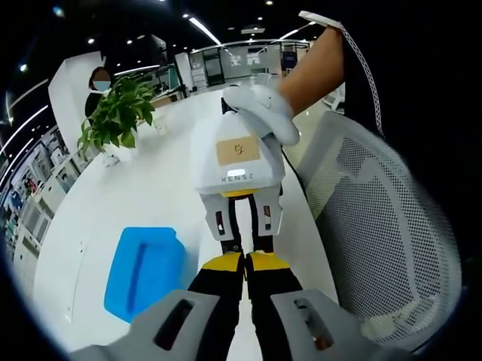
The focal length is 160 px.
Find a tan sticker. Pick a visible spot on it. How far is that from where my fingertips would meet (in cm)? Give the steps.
Where the fingertips would meet: pixel (248, 255), depth ≈ 11.6 cm
Tan sticker: pixel (242, 150), depth ≈ 10.2 cm
Forward = object depth − fingertip depth = 10.2 − 11.6 = -1.4 cm
Right of the fingertips ≈ -0.5 cm
Down from the fingertips ≈ -7.9 cm
Straight-line distance = √(forward² + right² + down²) = √((-1.4)² + (-0.5)² + (-7.9)²) = 8.0 cm
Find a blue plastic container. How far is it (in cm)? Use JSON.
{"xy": [147, 263], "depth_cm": 22.3}
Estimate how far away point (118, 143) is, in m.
0.43
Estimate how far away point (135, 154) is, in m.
0.57
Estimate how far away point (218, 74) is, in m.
5.04
